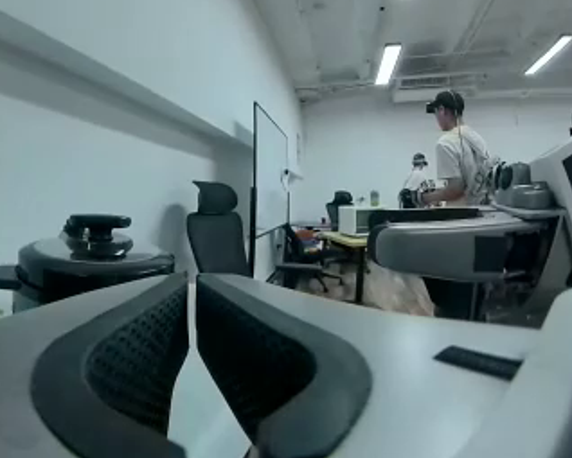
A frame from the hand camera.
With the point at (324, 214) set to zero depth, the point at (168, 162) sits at -3.72 m.
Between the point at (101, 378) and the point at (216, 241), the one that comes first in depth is the point at (101, 378).
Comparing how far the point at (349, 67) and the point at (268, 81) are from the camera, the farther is the point at (349, 67).
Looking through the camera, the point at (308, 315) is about 0.09 m away.
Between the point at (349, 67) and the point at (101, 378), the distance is 4.87 m.
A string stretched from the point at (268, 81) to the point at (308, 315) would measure 2.93 m.
